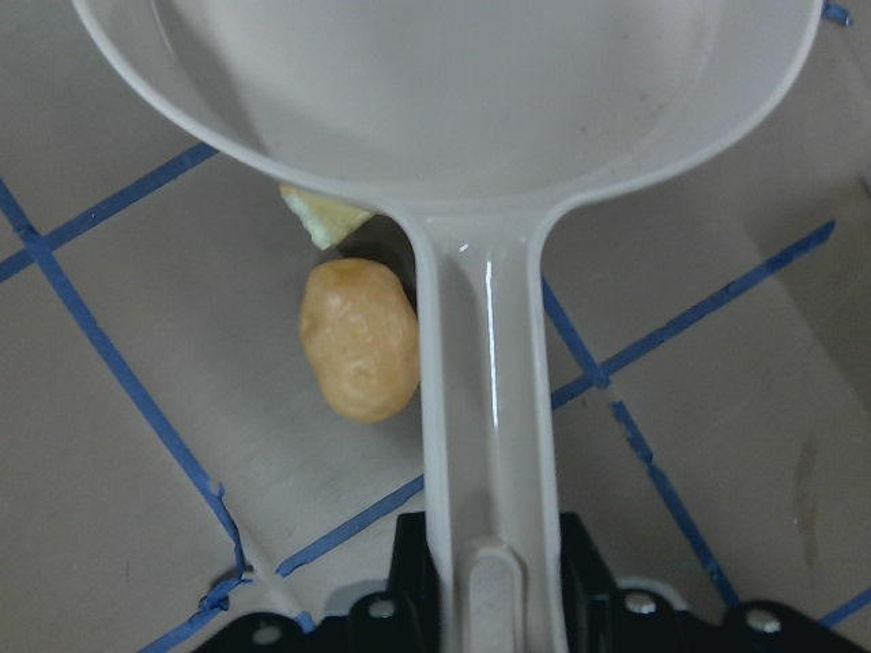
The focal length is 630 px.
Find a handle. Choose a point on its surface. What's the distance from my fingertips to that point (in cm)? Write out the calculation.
Where the fingertips would meet: at (488, 555), depth ≈ 16.0 cm
Handle: at (487, 436), depth ≈ 15.1 cm
Ahead = object depth - fingertip depth = 15.1 - 16.0 = -0.9 cm
Right of the fingertips ≈ -0.1 cm
Down from the fingertips ≈ -3.2 cm
Total distance = √(ahead² + right² + down²) = √((-0.9)² + (-0.1)² + (-3.2)²) = 3.3 cm
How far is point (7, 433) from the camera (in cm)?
36.5
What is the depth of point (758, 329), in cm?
40.5
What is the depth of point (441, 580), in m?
0.14
